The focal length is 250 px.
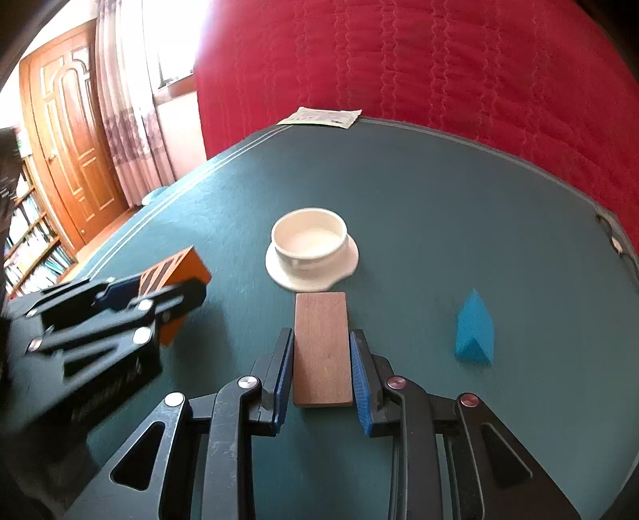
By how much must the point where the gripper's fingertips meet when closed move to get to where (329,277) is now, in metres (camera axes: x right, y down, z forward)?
(0.005, -0.034, 0.025)

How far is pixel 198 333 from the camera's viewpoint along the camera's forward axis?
0.14 metres

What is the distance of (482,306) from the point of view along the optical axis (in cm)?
11.4

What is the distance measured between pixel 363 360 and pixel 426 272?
0.314 ft

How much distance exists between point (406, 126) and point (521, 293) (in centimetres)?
37.5

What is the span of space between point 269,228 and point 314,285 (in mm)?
75

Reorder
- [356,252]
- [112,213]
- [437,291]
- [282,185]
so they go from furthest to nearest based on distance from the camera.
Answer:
1. [112,213]
2. [282,185]
3. [356,252]
4. [437,291]

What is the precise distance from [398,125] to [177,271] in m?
0.44

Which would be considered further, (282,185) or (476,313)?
(282,185)

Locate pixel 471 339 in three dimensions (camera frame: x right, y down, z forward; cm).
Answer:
(7.4, 3.3, 10.2)

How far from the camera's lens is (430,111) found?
1.208ft

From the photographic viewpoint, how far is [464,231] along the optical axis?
186 mm

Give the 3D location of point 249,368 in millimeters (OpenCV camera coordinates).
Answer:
(-39, 52, 123)

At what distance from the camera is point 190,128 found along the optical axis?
1.23m

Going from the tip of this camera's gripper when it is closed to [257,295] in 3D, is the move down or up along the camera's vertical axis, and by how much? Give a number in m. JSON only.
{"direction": "up", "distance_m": 0.021}

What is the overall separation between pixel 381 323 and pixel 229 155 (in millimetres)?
331

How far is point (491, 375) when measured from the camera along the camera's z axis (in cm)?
10.7

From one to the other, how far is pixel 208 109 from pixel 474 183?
79.0cm

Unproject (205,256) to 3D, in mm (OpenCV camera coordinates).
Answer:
(-92, -13, 183)

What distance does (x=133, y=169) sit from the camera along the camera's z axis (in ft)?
4.69

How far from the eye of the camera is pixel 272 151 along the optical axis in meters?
0.32

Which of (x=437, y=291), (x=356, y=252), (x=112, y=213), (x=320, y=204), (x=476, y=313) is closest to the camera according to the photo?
(x=476, y=313)

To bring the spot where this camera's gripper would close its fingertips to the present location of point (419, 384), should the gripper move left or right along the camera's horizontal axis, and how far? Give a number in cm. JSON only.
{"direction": "right", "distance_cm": 5.1}

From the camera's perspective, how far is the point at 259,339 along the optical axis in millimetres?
135

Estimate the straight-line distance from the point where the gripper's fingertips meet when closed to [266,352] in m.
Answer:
0.03

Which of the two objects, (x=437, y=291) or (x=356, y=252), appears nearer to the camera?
(x=437, y=291)
